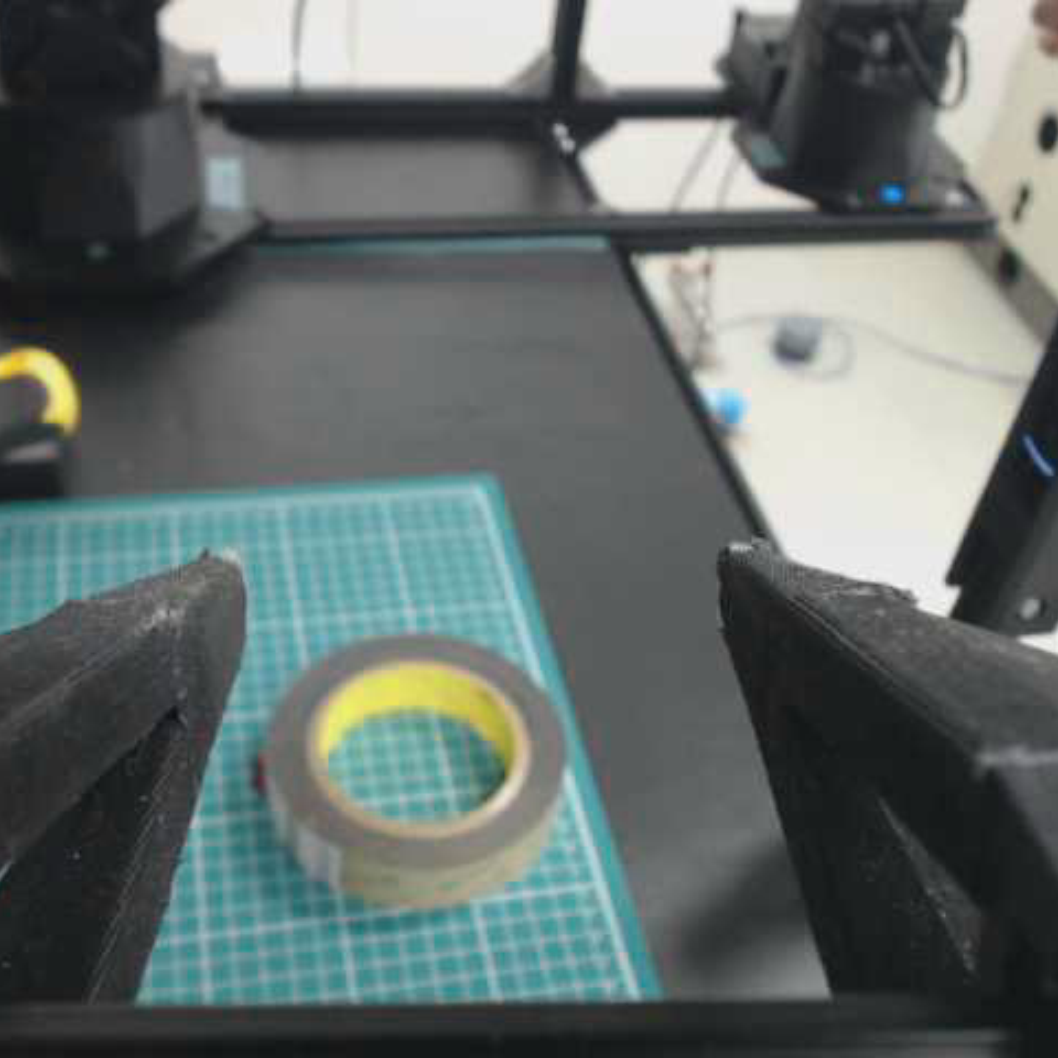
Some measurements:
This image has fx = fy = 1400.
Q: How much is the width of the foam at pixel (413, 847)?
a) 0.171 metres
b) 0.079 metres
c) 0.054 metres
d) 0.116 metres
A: d
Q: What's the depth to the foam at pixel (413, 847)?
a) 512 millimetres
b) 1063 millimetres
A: a
